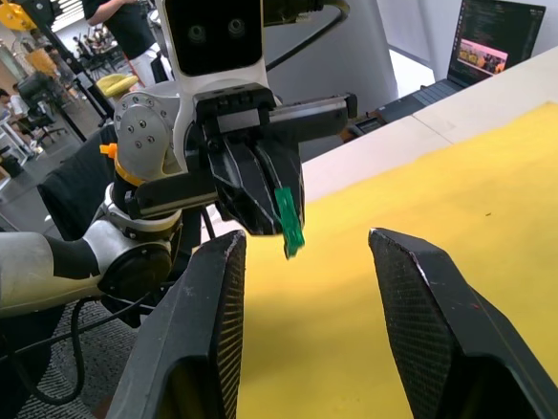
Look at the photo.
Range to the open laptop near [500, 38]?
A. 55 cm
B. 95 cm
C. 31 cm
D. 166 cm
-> B.
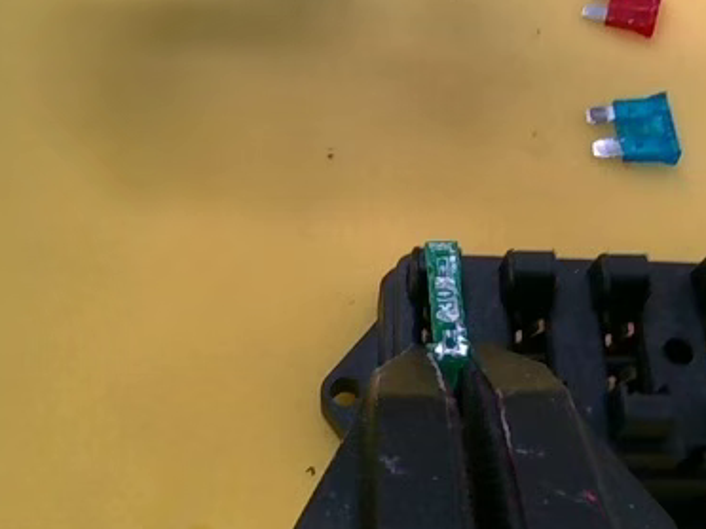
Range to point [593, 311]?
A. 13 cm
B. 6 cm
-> A.
